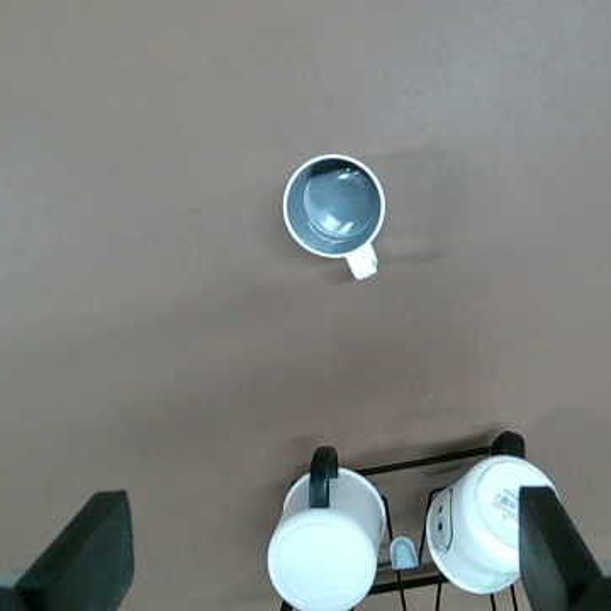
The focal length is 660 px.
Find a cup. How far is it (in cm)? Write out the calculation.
Pixel: (472, 521)
Opposite edges: (457, 585), (506, 455)
Span in the image = sqrt((506 - 457)**2 + (585 - 455)**2) = 139 px
True span ~ 11.6 cm
Distance = focal length * true span / span in the image = 660 * 11.6 / 139 = 55.1 cm
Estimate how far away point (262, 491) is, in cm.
65.9
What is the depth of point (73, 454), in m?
0.66
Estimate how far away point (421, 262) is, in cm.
61.8
